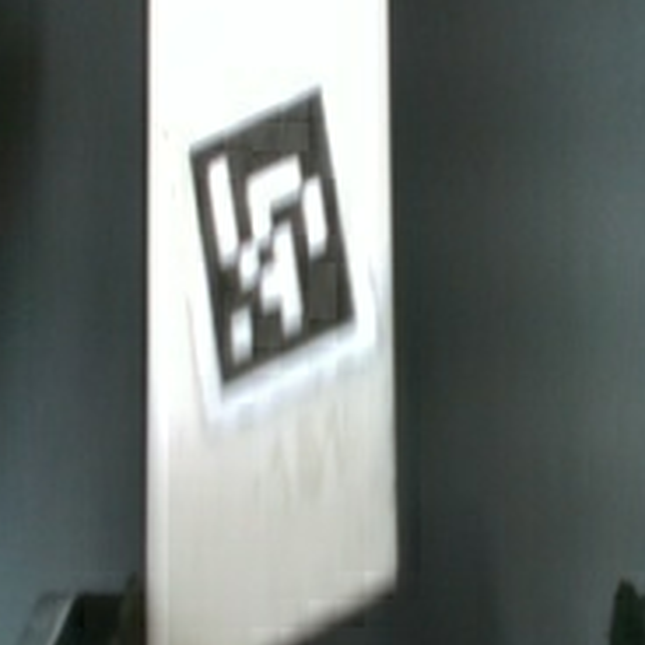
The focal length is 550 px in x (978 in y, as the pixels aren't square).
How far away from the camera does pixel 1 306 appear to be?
0.369 ft

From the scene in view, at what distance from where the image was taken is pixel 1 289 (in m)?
0.113

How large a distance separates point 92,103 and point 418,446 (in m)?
0.077

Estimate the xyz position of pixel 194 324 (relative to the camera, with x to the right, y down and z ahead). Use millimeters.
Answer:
(-18, 0, 77)

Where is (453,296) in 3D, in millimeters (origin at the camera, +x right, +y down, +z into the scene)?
(27, -3, 112)

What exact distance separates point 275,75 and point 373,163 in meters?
0.016

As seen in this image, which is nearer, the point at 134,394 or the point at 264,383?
the point at 264,383

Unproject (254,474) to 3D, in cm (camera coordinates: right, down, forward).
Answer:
(-0.9, 1.2, 7.5)

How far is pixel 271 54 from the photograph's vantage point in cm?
8.0

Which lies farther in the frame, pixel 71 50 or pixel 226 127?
pixel 71 50

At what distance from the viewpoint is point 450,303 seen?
0.112 metres

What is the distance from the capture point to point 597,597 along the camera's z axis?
0.355ft

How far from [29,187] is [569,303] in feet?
0.361

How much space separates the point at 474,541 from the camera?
0.109m

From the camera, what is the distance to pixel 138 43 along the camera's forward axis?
0.380 ft

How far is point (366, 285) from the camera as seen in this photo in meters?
0.077

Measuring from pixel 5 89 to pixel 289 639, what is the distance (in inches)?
3.48

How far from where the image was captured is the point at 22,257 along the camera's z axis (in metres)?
0.113

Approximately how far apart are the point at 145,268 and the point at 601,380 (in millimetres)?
93

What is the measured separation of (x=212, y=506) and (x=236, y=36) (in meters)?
0.037

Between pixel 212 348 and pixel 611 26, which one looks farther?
pixel 611 26
